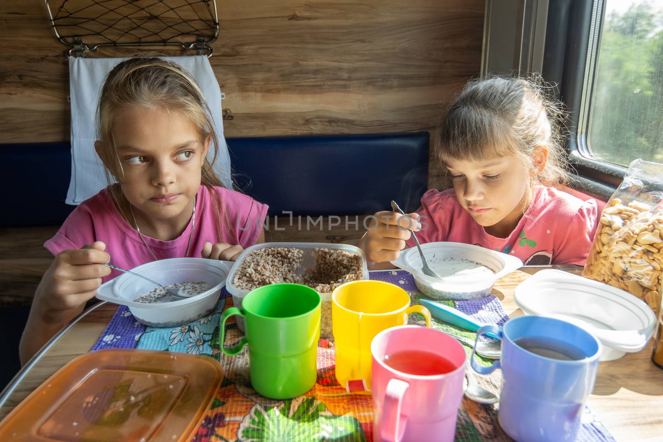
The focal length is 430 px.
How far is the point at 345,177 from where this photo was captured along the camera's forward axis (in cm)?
209

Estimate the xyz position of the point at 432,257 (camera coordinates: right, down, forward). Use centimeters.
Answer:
(26, 9, 110)

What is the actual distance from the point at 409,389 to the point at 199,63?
1.87 m

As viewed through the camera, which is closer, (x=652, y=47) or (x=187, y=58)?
(x=652, y=47)

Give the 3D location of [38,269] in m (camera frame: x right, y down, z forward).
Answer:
(-1.50, 0.25, 2.20)

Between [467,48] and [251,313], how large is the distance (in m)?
1.96

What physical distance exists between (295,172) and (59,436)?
5.25 feet

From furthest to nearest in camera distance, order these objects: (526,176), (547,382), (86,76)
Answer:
(86,76) → (526,176) → (547,382)

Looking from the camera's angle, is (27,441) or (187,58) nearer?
(27,441)

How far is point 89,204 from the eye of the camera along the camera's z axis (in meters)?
1.34

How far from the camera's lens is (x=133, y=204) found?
1264mm

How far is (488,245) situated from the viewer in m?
1.45

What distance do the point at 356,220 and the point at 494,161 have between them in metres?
1.09

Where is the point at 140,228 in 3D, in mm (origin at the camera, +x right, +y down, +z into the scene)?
(-606, 25, 1367)

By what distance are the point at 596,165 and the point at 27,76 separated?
248 centimetres

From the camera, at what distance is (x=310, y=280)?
3.00 ft

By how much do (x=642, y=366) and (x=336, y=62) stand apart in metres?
1.78

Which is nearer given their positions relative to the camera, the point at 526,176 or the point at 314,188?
the point at 526,176

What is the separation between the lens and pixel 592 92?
1685mm

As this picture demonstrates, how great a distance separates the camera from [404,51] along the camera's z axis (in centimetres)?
209

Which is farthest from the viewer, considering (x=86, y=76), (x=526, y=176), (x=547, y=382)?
(x=86, y=76)

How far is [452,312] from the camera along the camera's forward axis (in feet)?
2.63

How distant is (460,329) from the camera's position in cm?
79
